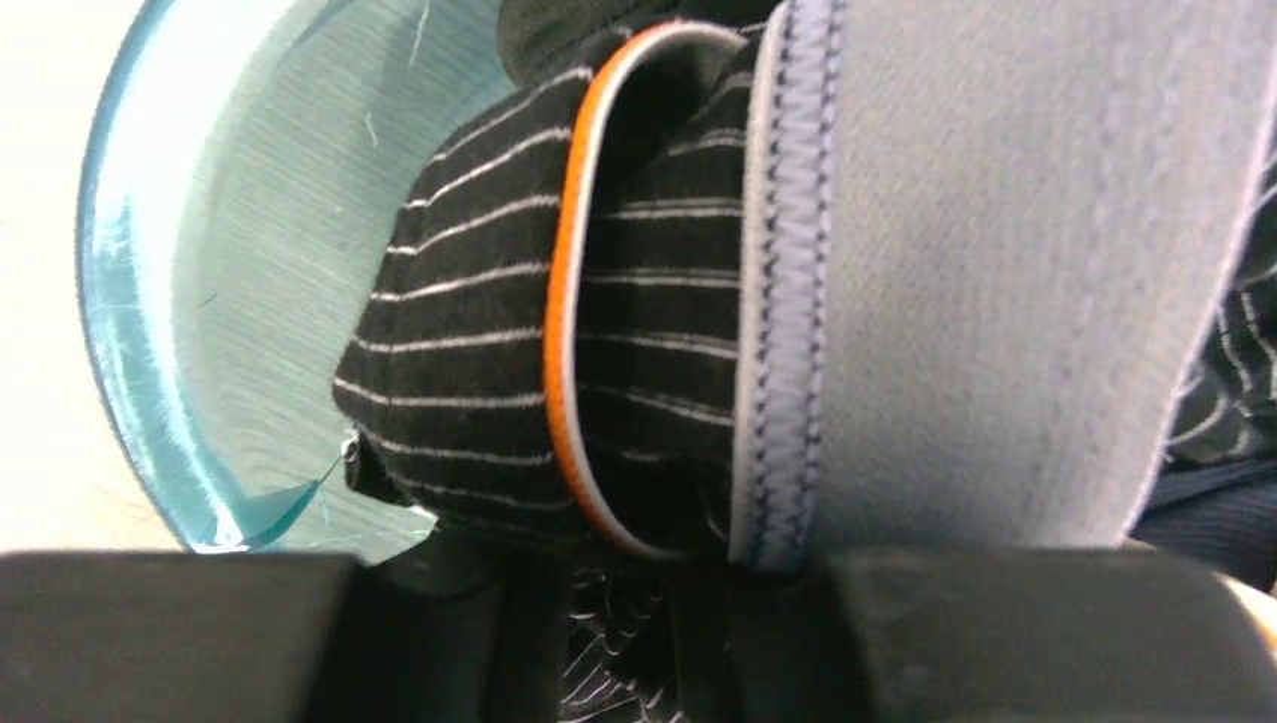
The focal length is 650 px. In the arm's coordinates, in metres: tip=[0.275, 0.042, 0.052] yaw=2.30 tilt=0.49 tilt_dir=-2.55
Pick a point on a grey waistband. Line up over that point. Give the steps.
Grey waistband: pixel (964, 256)
Where the gripper would land: (608, 375)
Offset right in the picture ≈ 0.024 m
Offset up in the picture ≈ 0.062 m
Picture right, in the arm's axes = (cos(yaw), sin(yaw)) = (cos(2.30), sin(2.30)) = (-0.666, 0.746)
Picture up, in the arm's axes = (-sin(yaw), cos(yaw)) = (-0.746, -0.666)
Move = offset right × picture right + offset up × picture up = 0.024 × (-0.666, 0.746) + 0.062 × (-0.746, -0.666) = (-0.062, -0.023) m
Goal = tip + move = (0.275, 0.042) + (-0.062, -0.023) = (0.213, 0.019) m
Distance to move = √((-0.062)² + (-0.023)²) = 0.066 m
Already lined up (within 0.02 m)? 0.066 ≥ 0.02, so no
